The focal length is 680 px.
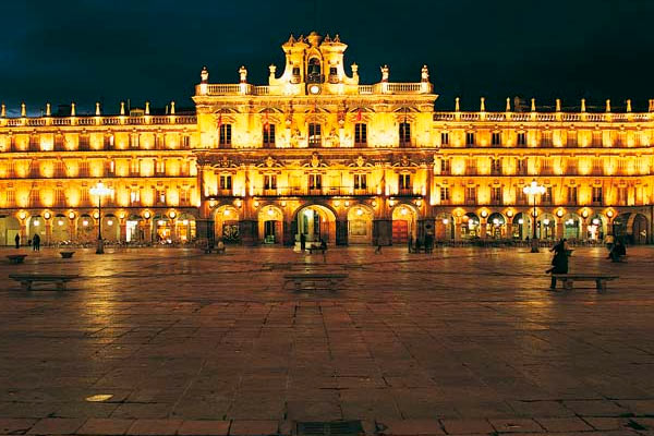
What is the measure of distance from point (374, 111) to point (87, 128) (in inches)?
1259

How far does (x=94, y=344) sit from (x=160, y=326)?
225 cm

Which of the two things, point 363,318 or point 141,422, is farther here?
point 363,318

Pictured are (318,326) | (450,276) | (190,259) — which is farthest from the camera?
(190,259)

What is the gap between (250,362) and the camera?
10.3m

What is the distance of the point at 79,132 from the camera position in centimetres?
7556

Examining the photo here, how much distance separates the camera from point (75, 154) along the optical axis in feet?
246

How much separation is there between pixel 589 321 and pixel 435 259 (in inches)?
1048

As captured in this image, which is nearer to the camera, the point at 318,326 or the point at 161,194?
the point at 318,326

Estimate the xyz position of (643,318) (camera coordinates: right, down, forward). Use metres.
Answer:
(6.94, 2.21, 14.86)

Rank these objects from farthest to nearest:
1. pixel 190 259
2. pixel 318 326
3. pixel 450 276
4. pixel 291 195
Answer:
pixel 291 195, pixel 190 259, pixel 450 276, pixel 318 326

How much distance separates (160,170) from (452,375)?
6896cm

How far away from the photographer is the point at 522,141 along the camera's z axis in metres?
75.6

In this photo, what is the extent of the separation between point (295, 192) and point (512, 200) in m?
24.4

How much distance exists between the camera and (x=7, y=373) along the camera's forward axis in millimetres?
9555

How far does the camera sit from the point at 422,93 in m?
69.9

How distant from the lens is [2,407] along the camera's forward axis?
7.95 metres

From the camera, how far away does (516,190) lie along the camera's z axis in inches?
2953

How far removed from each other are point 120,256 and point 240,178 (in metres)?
24.7

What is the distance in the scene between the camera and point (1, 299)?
63.1 ft

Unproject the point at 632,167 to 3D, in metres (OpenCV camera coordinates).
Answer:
(33.98, -5.63, 75.38)

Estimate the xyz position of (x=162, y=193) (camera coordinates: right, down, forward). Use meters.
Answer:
(-18.14, -2.71, 75.00)
